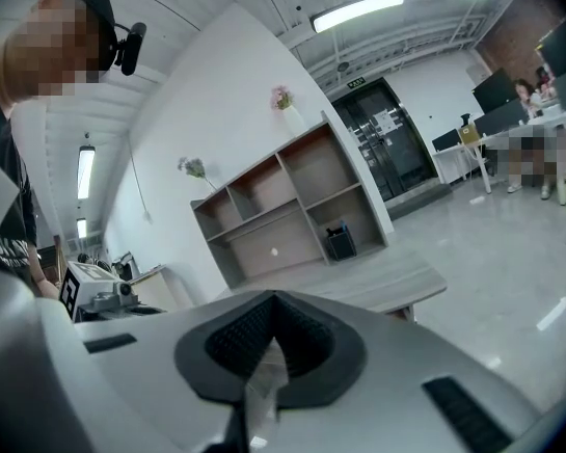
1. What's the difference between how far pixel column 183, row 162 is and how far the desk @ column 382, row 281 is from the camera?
33 cm
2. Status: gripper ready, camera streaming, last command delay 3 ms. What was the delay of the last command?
The last command delay was 3 ms.
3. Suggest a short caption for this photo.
Tilted gripper view of an office
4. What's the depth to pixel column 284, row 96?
53 cm
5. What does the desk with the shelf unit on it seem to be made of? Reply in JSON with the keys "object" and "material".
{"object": "desk", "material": "wood or wood-look board"}
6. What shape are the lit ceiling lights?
The ceiling lights are long, narrow strips.
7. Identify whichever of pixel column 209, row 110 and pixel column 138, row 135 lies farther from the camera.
pixel column 138, row 135
